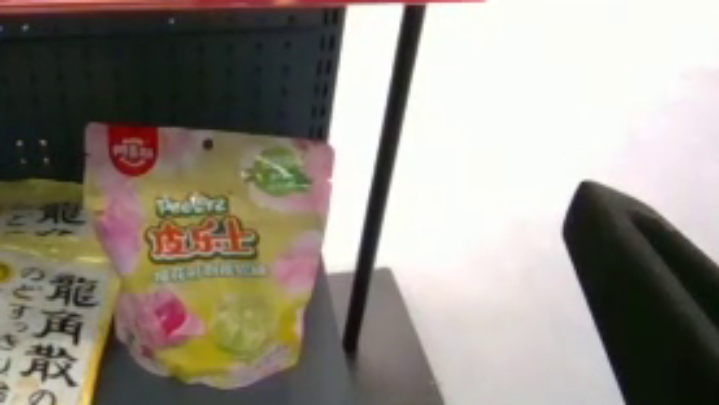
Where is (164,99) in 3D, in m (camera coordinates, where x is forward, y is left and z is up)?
(0.767, 0.176, 0.093)

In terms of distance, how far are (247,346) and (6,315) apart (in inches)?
7.74

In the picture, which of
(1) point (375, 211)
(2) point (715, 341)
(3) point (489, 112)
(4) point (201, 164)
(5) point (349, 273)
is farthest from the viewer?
(3) point (489, 112)

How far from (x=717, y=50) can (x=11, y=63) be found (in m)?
1.796

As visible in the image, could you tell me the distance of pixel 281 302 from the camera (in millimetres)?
624

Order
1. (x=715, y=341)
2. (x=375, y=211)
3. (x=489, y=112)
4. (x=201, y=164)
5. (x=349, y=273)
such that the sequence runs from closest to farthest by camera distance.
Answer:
(x=715, y=341)
(x=201, y=164)
(x=375, y=211)
(x=349, y=273)
(x=489, y=112)

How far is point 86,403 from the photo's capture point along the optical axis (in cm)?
61.4

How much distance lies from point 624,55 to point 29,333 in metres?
1.693

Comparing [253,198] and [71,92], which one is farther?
[71,92]

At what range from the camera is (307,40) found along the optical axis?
2.498 ft

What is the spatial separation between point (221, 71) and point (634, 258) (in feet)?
2.218

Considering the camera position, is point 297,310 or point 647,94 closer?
point 297,310

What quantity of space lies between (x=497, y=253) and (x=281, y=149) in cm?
103.6

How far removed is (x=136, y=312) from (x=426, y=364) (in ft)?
2.583

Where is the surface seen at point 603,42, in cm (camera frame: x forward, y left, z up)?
(207.8, -52.1, 34.9)

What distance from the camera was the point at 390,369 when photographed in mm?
1325

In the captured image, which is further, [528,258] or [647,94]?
[647,94]

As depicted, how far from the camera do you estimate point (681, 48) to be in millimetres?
2112

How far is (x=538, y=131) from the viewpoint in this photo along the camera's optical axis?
6.006 ft

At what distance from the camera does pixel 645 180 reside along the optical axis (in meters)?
1.775

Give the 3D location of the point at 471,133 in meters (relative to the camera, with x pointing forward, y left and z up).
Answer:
(1.789, -0.209, 0.132)

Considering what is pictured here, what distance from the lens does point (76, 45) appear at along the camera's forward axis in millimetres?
713

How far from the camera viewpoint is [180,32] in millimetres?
732
